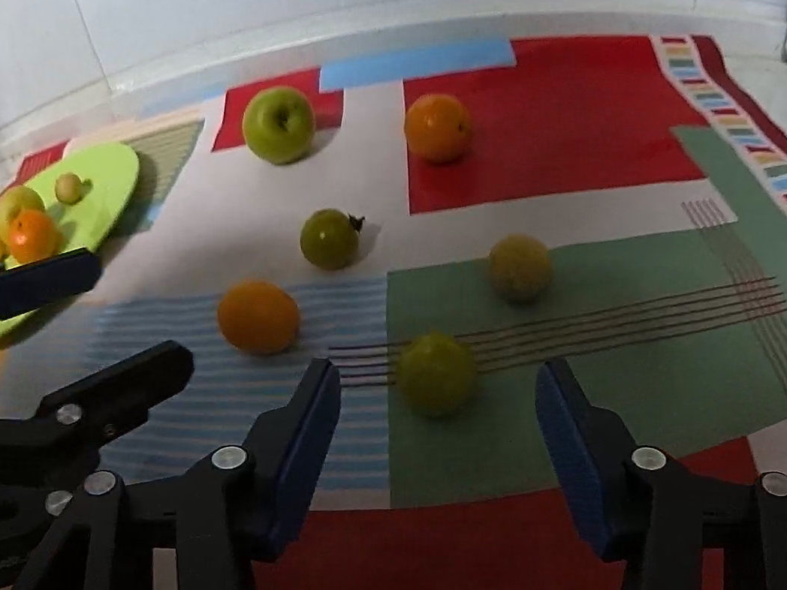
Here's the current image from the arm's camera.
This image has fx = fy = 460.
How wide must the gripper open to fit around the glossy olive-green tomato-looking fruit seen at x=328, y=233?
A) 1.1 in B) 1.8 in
A
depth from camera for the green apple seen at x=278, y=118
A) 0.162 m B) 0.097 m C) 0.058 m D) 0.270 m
D
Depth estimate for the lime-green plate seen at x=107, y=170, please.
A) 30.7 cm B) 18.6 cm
A
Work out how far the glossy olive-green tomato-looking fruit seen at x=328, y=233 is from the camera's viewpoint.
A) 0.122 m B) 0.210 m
B
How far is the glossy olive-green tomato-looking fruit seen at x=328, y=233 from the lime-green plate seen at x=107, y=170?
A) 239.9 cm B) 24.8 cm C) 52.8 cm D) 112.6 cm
B
